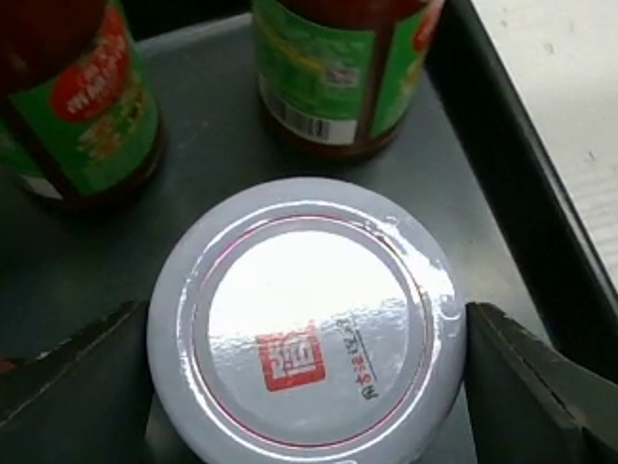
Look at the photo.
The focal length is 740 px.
> What depth would a depth sensor at the camera report for the tray seen at (537,210) in inches?
9.2 inches
> Which one's nearer, the spot at (263,385) or the spot at (312,103)?
The spot at (263,385)
> Looking at this photo, what's the depth of the white-lidded jar seen at (305,337) in inches?
5.3 inches
> Which of the two, the spot at (238,154) or the spot at (464,312), is further from the camera?
The spot at (238,154)
> the depth at the spot at (379,132) in inches?
9.3 inches
